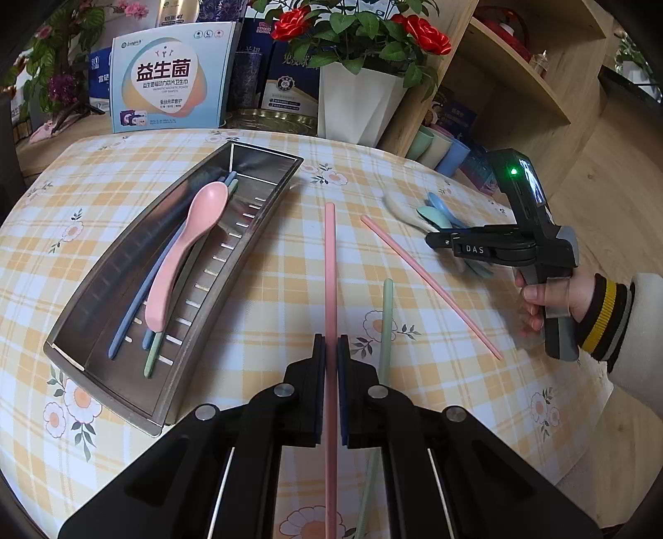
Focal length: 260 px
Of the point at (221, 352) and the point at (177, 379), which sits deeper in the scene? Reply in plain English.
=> The farther one is the point at (221, 352).
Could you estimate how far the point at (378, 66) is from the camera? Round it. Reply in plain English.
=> 30 centimetres.
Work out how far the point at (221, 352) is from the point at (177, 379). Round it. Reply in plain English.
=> Around 5 centimetres.
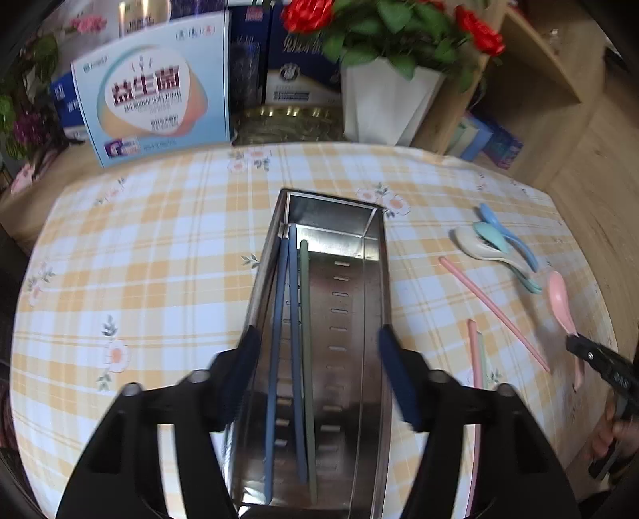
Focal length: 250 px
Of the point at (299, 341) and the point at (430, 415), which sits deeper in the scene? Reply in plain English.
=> The farther one is the point at (299, 341).
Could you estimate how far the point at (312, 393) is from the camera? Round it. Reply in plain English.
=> 16 centimetres.
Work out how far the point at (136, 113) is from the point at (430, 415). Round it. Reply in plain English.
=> Around 49 centimetres.
